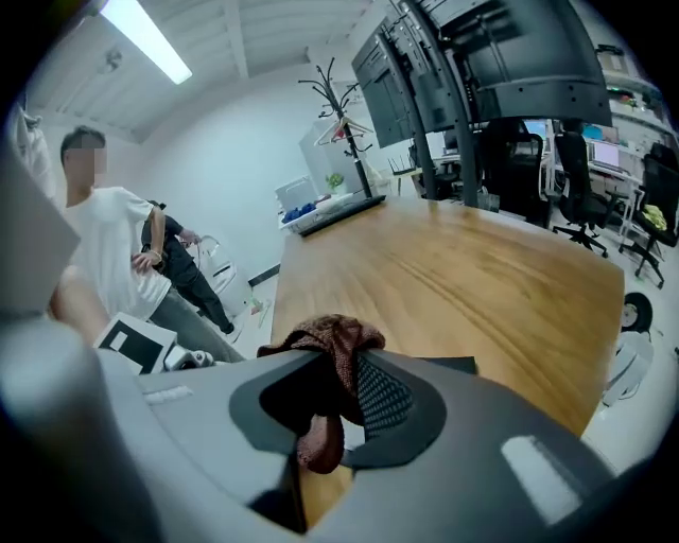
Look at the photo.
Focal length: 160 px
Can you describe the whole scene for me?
A gripper holds a crumpled brown cloth over a wooden table in a white-walled room. Two people stand on the left, one of them in a white T-shirt. Behind the table are a coat rack, large dark screens on a stand, and desks with office chairs.
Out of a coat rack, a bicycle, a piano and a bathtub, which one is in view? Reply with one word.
Rack
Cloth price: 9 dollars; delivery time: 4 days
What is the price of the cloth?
The cloth costs 9 dollars.
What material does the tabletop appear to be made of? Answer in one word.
Wood
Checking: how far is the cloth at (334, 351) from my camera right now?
9.6 centimeters.
